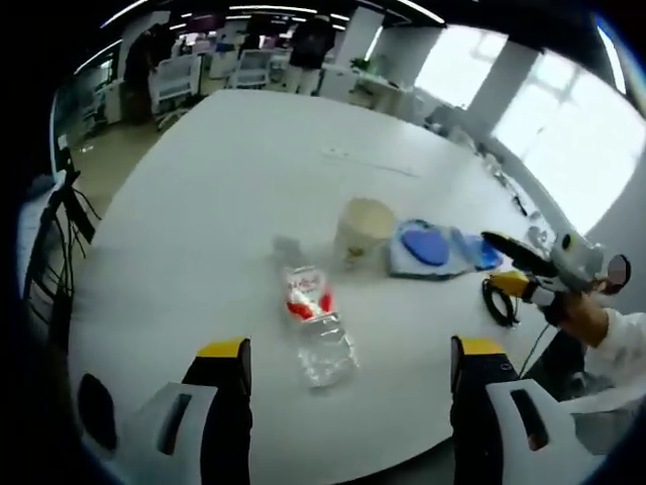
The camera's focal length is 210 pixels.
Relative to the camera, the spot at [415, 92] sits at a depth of 3.117 m.
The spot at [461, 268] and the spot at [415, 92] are 4.244 m apart.
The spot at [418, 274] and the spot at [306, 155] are 0.347 m apart.
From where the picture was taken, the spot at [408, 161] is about 0.614 m away.
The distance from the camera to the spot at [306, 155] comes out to 0.448 m.
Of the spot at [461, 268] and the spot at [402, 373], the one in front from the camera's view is the spot at [402, 373].
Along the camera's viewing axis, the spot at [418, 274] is 0.336 m out.
